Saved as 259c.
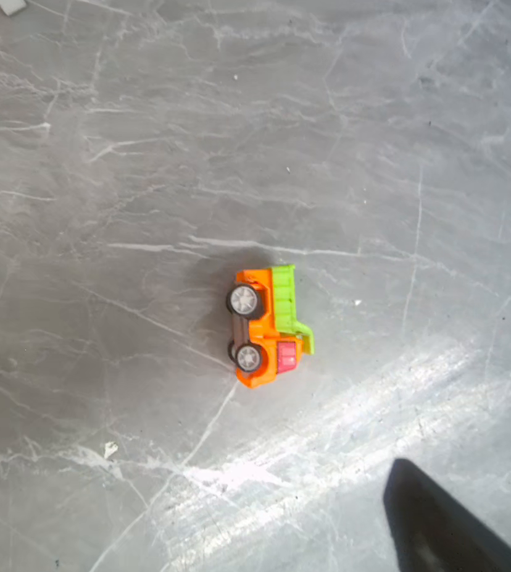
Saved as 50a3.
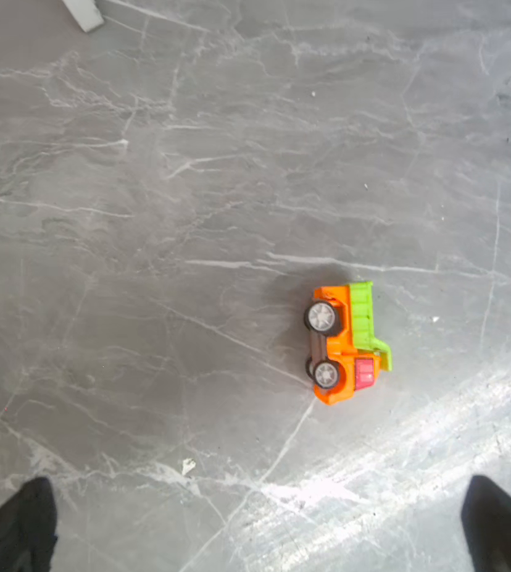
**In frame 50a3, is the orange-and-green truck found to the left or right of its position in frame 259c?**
right

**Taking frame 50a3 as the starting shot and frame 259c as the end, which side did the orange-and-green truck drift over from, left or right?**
right

